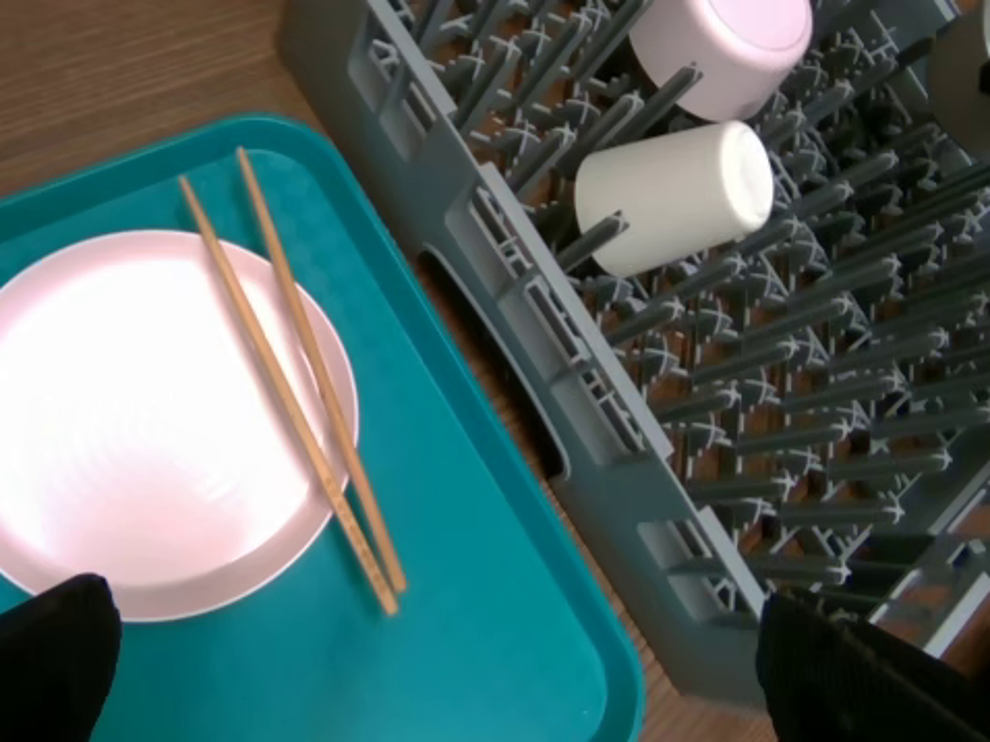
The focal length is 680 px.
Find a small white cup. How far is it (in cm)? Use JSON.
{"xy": [690, 179], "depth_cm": 33.5}
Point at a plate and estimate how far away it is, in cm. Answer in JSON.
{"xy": [123, 469], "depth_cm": 32.0}
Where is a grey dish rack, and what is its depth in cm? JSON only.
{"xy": [814, 394], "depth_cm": 43.3}
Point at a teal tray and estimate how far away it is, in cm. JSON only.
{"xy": [502, 662], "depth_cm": 36.3}
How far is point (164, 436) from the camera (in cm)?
32.9
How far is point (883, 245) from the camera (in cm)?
48.4
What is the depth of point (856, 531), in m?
0.431
